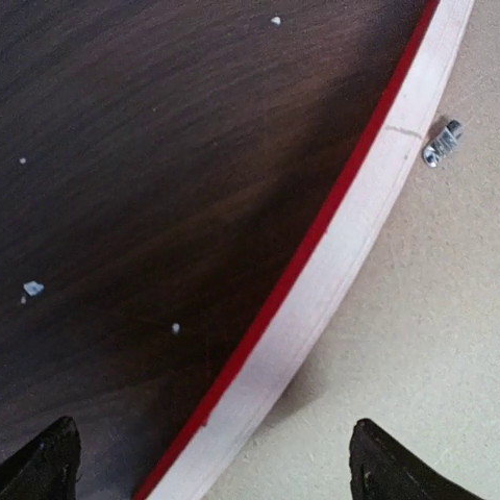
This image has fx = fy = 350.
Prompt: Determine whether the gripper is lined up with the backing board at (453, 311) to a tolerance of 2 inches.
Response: no

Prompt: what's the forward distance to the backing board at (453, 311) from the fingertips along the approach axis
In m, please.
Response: around 0.037 metres

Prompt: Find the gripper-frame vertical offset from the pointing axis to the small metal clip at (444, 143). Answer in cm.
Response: 8.3 centimetres up

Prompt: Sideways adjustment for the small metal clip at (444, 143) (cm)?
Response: 9.2 centimetres right

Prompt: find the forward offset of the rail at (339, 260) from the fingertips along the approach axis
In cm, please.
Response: around 3.7 centimetres

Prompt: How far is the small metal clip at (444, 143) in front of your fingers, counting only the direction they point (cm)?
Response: around 6.2 centimetres

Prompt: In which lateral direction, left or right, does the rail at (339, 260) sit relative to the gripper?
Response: right

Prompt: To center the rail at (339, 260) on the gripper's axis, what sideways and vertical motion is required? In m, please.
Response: 0.040 metres right, 0.042 metres up

